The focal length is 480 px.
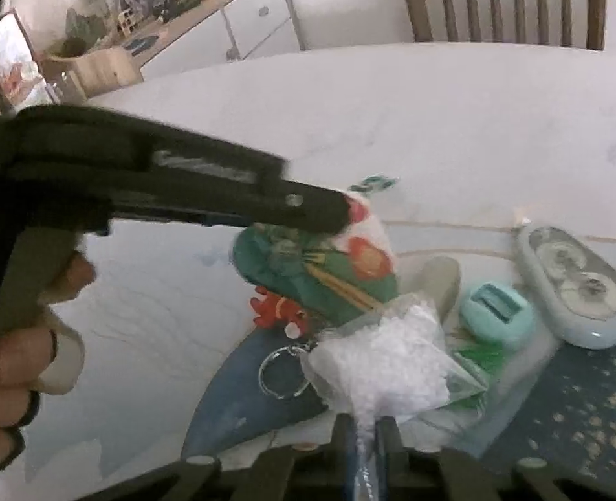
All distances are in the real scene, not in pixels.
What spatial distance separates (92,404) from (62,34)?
88.1 centimetres

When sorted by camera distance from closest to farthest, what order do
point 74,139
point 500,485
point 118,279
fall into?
point 500,485 < point 74,139 < point 118,279

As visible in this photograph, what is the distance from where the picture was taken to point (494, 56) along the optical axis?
0.443m

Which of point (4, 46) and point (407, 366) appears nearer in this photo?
point (407, 366)

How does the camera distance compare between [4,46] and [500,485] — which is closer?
[500,485]

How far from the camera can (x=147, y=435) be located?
0.793ft

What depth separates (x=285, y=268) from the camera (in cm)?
20.7

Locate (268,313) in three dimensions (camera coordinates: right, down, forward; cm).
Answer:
(-2.2, 3.5, 26.6)

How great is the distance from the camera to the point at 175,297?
315 mm

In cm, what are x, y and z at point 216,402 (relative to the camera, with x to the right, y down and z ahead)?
(-5.0, 7.9, 24.3)

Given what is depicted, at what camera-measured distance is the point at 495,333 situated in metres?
0.205

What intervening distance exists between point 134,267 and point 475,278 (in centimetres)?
24.7

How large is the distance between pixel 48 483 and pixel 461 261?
11.05 inches

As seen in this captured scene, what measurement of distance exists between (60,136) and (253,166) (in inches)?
2.22

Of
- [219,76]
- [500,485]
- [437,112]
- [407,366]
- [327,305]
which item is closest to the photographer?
[500,485]

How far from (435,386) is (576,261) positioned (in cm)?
13.7

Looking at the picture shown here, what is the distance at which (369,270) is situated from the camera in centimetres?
21.2

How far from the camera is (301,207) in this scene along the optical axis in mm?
174

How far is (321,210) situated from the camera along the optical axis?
18.6 cm

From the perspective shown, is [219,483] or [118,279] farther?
[118,279]

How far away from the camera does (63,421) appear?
0.878ft

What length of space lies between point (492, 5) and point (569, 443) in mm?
1058

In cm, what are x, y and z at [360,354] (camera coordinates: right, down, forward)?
(1.5, 3.0, 13.8)
